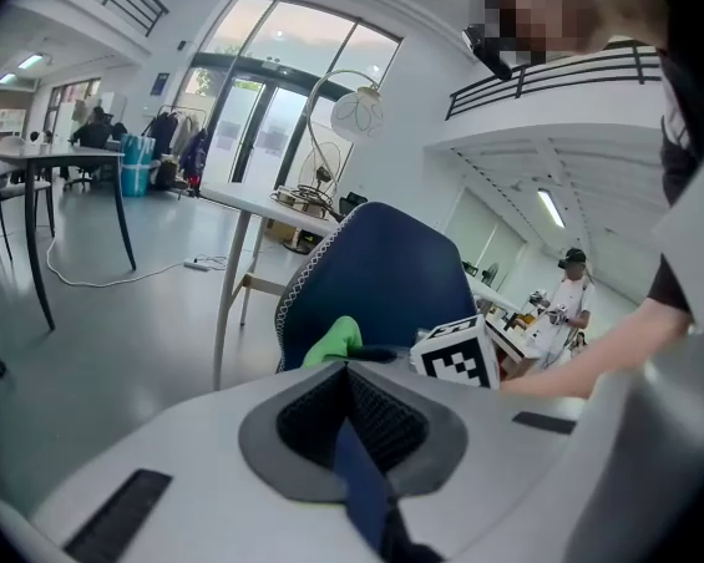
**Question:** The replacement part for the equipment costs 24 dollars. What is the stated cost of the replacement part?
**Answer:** 24 dollars

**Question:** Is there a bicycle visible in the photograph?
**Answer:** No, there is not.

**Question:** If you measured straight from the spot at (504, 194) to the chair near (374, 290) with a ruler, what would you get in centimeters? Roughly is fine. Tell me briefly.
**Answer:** Just about 518 centimeters.

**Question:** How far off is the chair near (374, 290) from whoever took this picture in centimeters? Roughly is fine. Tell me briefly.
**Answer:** 31 centimeters or so.

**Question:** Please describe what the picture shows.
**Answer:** The picture shows a bright indoor workspace with tables, a dark blue chair, a lamp, clothes hanging near glass doors and people in the room, seen from behind a gripper.

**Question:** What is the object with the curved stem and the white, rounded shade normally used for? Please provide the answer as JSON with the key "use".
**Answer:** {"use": "providing light"}

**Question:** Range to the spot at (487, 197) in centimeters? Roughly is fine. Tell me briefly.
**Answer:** It's about 361 centimeters away.

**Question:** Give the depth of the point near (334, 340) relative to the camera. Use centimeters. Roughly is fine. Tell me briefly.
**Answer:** Somewhere near 25 centimeters.

